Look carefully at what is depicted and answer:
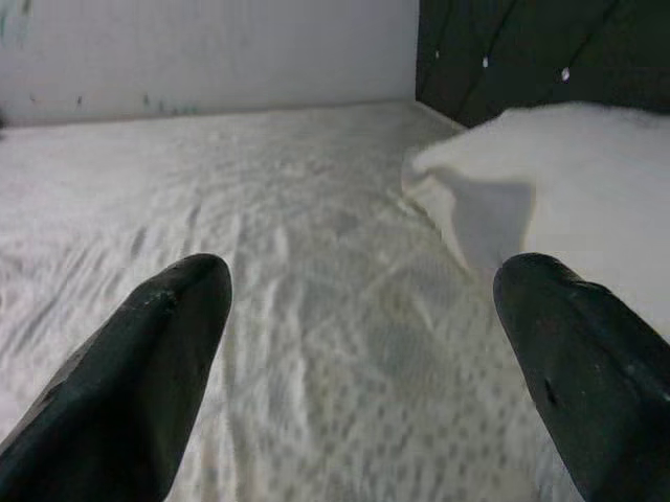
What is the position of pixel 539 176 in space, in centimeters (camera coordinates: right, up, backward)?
(19.6, 7.3, -41.3)

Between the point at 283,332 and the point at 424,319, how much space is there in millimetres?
149

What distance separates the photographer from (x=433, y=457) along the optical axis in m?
0.31

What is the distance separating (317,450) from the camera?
0.31m

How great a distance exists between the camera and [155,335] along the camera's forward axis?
6.5 cm

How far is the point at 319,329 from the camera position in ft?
1.42

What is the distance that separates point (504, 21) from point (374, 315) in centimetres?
72.6

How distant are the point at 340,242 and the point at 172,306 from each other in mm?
519

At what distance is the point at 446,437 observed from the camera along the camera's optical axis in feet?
1.07

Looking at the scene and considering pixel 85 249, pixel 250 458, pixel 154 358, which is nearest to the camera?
pixel 154 358

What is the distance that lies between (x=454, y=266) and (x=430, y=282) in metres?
0.05

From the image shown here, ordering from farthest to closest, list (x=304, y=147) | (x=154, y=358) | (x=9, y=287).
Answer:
(x=304, y=147) → (x=9, y=287) → (x=154, y=358)

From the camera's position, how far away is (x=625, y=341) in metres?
0.06

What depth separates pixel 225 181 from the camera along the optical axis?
79.6 cm

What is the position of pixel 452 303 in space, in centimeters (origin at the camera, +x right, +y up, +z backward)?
(12.8, -6.0, -47.6)

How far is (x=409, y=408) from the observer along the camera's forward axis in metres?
0.35

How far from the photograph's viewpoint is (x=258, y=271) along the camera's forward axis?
1.728 ft

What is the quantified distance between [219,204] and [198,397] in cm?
65.3

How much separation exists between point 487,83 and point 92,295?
0.86 m

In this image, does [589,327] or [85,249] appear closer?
[589,327]

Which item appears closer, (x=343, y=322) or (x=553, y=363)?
(x=553, y=363)

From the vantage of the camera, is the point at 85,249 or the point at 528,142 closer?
the point at 528,142

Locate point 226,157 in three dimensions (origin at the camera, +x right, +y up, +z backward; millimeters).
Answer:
(-241, 201, -917)
